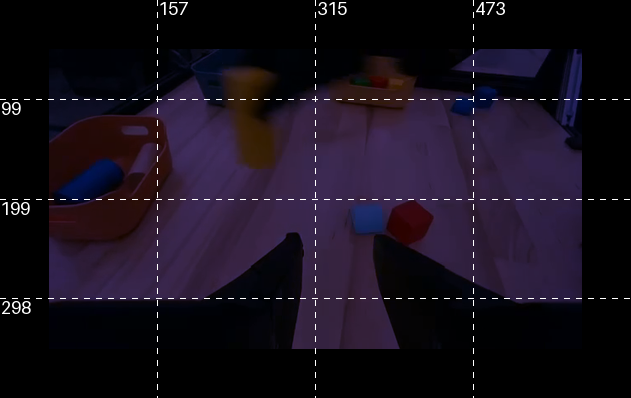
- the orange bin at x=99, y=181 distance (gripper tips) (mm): 305
